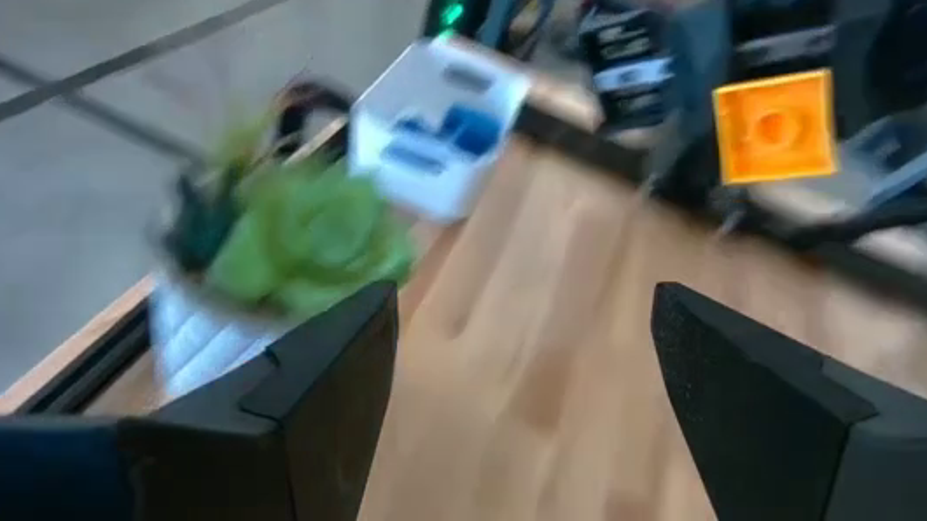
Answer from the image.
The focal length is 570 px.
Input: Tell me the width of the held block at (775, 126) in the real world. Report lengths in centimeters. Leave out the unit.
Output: 4.0
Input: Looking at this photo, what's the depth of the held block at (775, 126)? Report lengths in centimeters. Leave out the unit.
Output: 20.3
